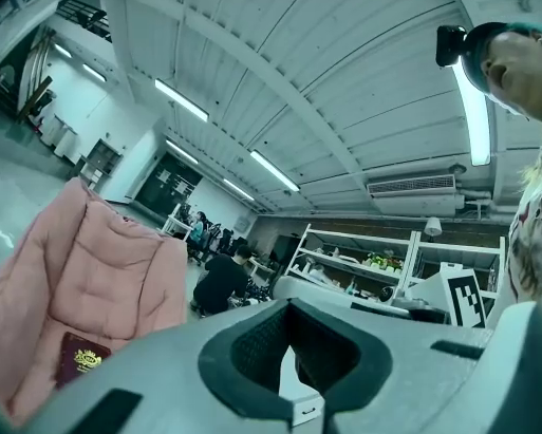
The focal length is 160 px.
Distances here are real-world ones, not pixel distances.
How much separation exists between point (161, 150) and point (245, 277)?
4.955 meters

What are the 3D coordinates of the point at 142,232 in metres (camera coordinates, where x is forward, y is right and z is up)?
(0.599, -0.562, -0.065)

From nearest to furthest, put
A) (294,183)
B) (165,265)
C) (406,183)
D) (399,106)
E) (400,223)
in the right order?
(165,265) < (399,106) < (406,183) < (400,223) < (294,183)

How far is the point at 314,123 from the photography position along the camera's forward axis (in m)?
1.793

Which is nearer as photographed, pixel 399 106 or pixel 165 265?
pixel 165 265

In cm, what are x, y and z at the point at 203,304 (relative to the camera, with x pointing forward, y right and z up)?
(161.1, -78.0, -98.3)

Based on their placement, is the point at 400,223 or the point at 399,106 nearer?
the point at 399,106

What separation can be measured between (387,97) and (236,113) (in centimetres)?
224.4

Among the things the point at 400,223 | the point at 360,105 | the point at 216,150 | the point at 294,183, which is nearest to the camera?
the point at 360,105

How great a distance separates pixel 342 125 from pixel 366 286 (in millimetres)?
2433

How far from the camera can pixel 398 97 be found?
1.040 metres

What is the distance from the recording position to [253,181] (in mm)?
4610

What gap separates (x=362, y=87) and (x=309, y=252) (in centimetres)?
256.8

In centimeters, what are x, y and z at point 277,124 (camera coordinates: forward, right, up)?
(228.0, 7.9, 144.5)

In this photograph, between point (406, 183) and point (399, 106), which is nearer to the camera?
point (399, 106)

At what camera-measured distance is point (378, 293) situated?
1.962 metres

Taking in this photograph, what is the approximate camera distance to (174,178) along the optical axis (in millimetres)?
4444

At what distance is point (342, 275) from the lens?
8.579 feet

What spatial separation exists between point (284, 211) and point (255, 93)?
3213mm

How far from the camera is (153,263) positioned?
60.8cm

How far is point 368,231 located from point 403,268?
1.304m

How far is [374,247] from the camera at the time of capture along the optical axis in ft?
7.160

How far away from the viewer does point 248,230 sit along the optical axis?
4782 millimetres
